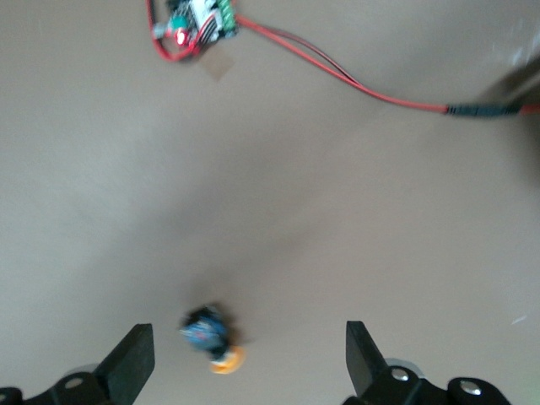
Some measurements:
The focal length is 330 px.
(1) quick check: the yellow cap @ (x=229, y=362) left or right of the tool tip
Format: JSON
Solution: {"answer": "left"}
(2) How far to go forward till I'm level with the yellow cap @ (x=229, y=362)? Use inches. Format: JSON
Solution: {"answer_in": 8.2}
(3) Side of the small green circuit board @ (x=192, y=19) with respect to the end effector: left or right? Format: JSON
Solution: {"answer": "left"}
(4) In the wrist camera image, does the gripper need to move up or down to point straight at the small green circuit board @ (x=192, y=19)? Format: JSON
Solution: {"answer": "up"}
